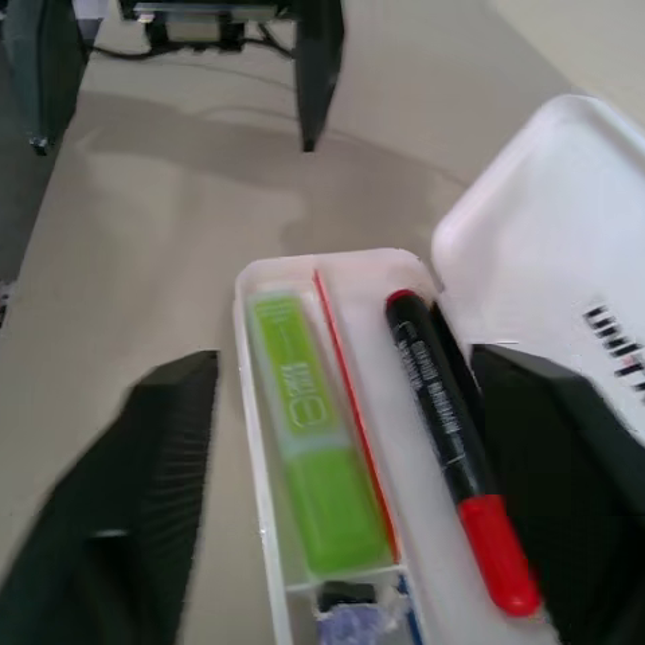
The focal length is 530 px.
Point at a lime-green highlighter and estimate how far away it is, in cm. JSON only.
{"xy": [337, 516], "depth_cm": 16.6}
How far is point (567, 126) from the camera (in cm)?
18.9
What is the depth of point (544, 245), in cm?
19.5
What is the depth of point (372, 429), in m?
0.20
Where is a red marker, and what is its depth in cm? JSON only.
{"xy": [496, 547], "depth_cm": 16.4}
